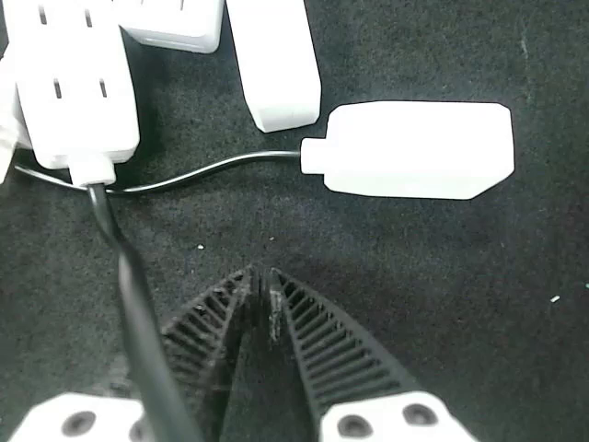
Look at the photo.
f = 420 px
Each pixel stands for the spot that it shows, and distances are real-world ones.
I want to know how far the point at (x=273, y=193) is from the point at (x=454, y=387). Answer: 84 mm.
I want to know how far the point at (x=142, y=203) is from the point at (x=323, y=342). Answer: 81 mm.
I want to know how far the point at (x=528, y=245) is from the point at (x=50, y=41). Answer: 163 mm.
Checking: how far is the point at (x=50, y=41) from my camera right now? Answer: 124 mm.
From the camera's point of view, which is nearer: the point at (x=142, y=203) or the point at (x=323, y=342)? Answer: The point at (x=323, y=342).
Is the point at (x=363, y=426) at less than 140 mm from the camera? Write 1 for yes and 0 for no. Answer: 1
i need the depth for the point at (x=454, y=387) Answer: 132 mm.
